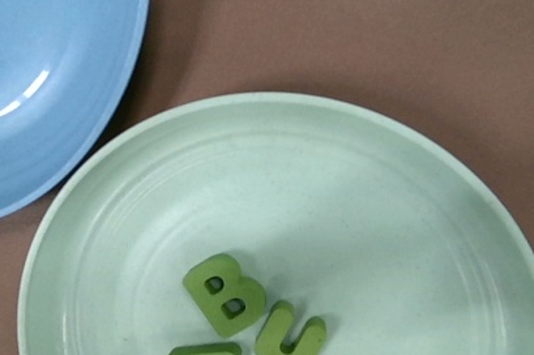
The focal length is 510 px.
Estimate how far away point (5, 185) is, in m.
0.206
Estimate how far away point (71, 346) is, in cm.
21.9
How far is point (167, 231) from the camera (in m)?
0.209
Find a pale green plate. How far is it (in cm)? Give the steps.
Position in the image: (358, 222)
Edges: (20, 342), (532, 255)
Size in pixels = √((532 - 20)² + (342 - 255)²) = 519 px
Physical size ≈ 19.2 cm
Distance = focal length · physical size / size in pixels = 510 · 19.2 / 519 = 18.9 cm
